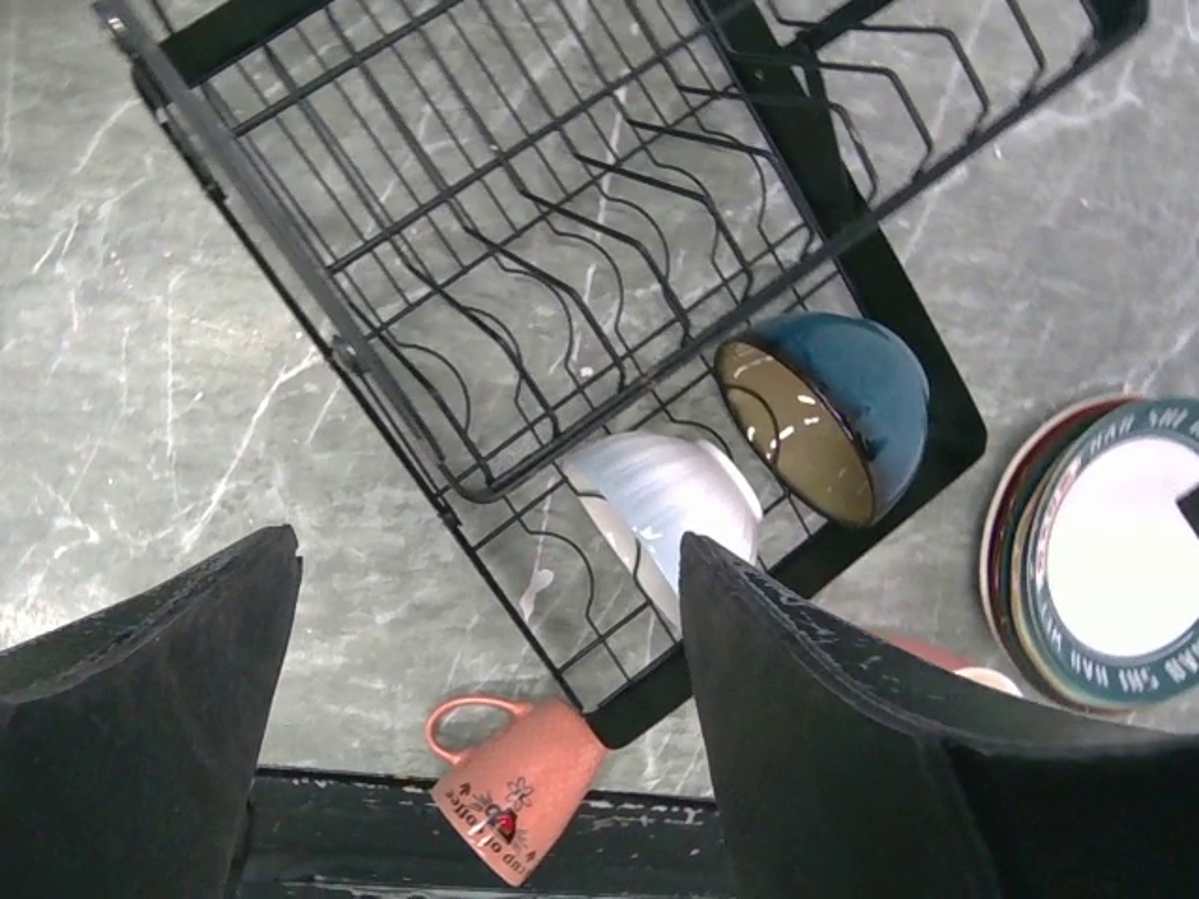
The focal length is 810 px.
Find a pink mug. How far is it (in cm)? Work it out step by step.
Location: (512, 787)
Endpoints: (445, 703), (566, 823)
Apparent span = √((566 − 445)² + (823 − 703)²) = 170 px
Real span ≈ 9.7 cm
Distance from the camera = focal length × real span / apparent span = 810 × 9.7 / 170 = 46.2 cm
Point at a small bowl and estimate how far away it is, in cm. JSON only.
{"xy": [821, 375], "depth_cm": 37.5}
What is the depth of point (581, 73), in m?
0.461
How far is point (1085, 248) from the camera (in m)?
0.547
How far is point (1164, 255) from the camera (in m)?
0.561
